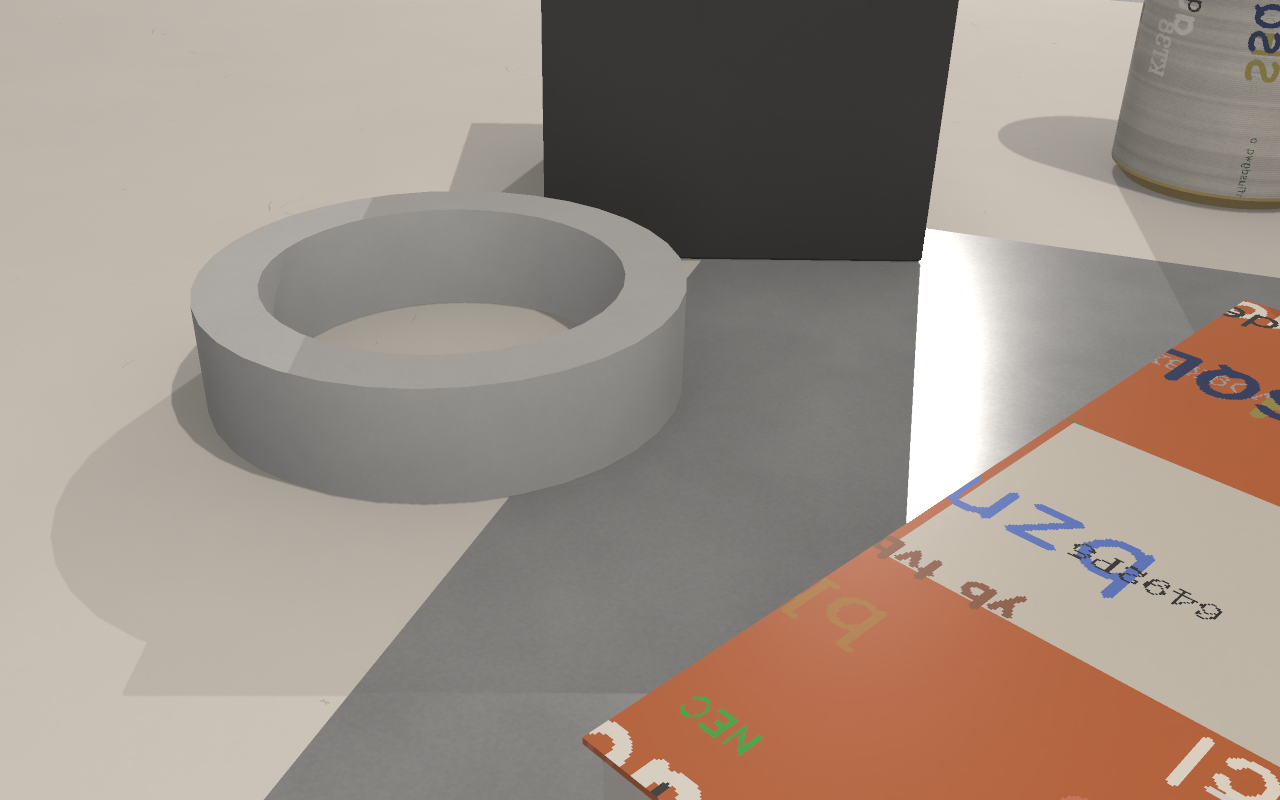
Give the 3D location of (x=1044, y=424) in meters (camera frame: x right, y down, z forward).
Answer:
(0.085, 0.005, 0.257)

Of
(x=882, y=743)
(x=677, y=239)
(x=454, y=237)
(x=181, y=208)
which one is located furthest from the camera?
(x=181, y=208)

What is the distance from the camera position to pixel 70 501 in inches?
8.84

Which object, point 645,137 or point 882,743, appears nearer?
point 882,743

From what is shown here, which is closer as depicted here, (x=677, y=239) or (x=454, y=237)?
(x=454, y=237)

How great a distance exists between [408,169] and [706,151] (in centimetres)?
11.8

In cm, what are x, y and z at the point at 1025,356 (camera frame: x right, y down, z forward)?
(8.9, -1.0, 28.4)

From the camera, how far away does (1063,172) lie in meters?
0.403

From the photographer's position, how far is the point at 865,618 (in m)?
0.161

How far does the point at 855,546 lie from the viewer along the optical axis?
0.217 m

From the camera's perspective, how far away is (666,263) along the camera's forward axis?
26.6cm

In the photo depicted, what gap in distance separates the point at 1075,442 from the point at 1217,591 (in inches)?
1.57

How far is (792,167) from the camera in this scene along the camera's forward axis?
318mm

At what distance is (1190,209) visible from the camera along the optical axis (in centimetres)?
37.5

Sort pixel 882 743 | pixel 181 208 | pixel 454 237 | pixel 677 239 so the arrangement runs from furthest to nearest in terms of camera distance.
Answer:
pixel 181 208 → pixel 677 239 → pixel 454 237 → pixel 882 743

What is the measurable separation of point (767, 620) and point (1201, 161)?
10.98 inches

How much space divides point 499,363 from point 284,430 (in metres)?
0.041

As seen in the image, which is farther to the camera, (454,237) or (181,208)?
(181,208)

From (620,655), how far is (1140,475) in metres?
0.086

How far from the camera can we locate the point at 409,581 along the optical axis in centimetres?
20.6

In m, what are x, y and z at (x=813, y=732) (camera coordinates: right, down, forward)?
(0.020, 0.039, 0.143)

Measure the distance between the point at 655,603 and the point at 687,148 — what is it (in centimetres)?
15.0

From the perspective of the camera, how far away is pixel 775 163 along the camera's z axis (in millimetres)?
318
